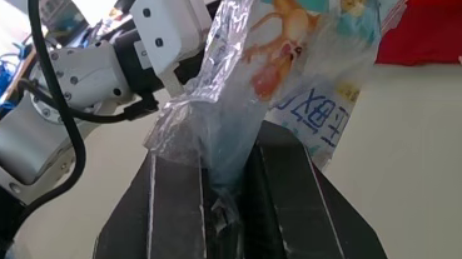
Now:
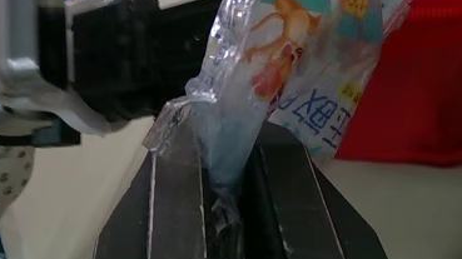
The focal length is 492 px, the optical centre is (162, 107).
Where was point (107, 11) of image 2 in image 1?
moved
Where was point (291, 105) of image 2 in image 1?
on the gripper
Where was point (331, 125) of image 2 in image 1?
on the gripper
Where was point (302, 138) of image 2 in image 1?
on the gripper
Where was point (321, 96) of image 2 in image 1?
on the gripper
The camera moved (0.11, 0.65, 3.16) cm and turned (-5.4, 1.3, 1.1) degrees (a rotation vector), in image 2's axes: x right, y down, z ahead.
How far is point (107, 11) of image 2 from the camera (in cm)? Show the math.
In image 1: it moved, so can't triangulate
Estimated depth ≈ 19.1 cm
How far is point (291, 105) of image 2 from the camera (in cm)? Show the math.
In image 1: it moves with the camera, so can't triangulate
Estimated depth ≈ 9.2 cm
